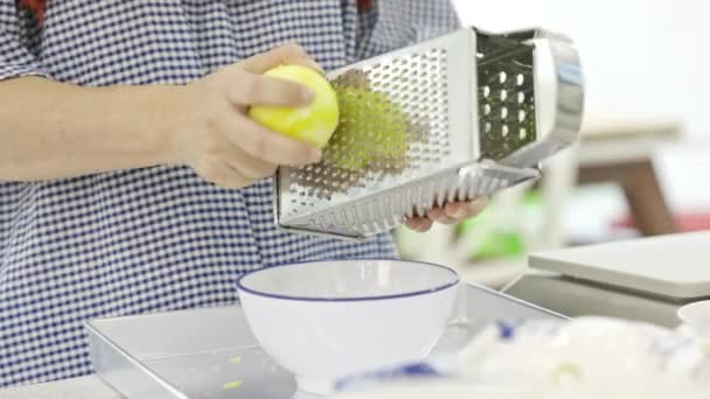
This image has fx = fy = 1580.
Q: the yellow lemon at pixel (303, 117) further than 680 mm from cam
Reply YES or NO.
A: YES.
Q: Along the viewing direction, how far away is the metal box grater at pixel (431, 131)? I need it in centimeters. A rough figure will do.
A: I'd estimate 108 cm.
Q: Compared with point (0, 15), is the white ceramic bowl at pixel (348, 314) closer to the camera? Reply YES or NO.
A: YES.
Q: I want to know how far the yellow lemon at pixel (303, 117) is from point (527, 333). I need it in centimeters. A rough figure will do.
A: Close to 28 cm.
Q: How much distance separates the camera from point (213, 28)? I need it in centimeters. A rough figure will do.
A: The camera is 140 cm from point (213, 28).
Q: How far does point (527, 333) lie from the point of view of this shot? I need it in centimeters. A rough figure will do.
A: Around 86 cm.
